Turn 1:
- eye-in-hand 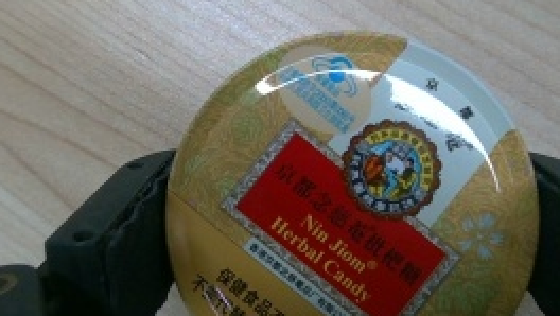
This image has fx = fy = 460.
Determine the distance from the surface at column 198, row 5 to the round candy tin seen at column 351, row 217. approximately 6.9 cm
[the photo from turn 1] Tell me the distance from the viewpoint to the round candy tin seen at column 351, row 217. approximately 7.5 cm
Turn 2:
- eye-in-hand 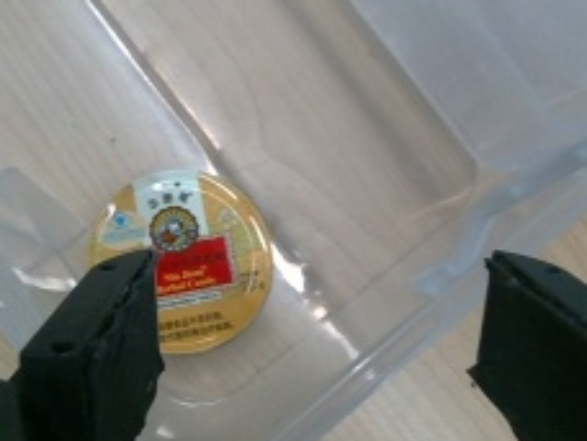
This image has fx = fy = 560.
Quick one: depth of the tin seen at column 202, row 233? approximately 21.0 cm
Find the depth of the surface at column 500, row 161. approximately 26.3 cm
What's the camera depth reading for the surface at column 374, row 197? approximately 25.0 cm
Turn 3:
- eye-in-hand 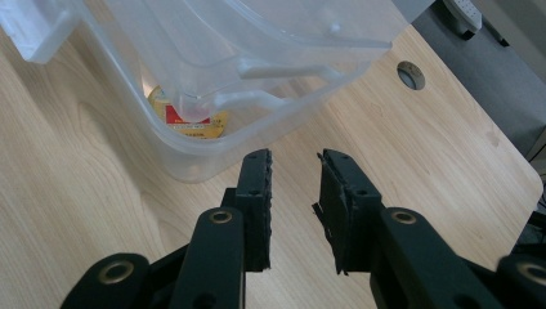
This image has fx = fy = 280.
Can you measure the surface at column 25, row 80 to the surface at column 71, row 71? approximately 3.4 cm
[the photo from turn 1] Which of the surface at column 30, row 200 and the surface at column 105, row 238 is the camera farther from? the surface at column 30, row 200
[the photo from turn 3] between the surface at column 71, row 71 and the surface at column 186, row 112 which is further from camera the surface at column 71, row 71
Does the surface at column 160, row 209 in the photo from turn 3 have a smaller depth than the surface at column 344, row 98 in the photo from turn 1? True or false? false
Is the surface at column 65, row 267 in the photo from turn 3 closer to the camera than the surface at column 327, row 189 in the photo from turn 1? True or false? false
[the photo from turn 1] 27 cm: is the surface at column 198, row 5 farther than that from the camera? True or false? false
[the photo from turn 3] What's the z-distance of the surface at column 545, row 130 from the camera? approximately 152.0 cm
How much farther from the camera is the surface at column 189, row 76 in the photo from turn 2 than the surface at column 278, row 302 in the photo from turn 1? 17.0 cm
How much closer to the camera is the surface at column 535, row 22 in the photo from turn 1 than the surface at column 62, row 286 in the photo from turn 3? 8.3 cm
